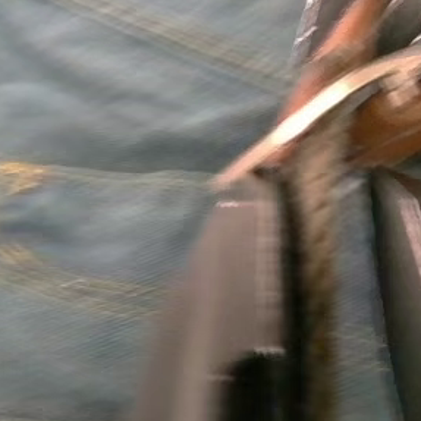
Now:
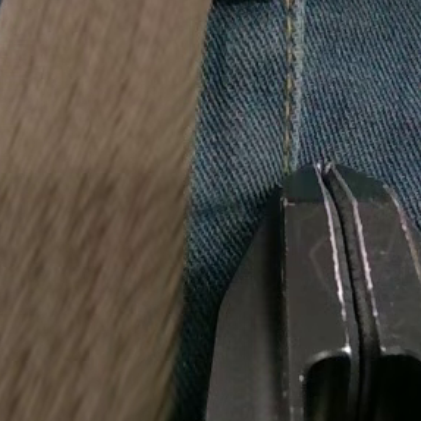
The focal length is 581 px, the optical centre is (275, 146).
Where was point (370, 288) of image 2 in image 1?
moved
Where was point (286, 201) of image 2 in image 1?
on the gripper
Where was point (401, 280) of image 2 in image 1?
on the gripper
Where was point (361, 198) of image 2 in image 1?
on the gripper
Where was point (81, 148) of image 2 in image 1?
out of view
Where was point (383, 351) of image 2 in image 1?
on the gripper
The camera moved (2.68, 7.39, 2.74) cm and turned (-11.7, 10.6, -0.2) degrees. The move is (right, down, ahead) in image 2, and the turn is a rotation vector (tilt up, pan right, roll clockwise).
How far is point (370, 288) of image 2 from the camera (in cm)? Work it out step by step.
In image 1: it moved, so can't triangulate
Estimated depth ~ 6.2 cm
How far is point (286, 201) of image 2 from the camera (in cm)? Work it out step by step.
In image 1: it moves with the camera, so can't triangulate
Estimated depth ~ 7.5 cm
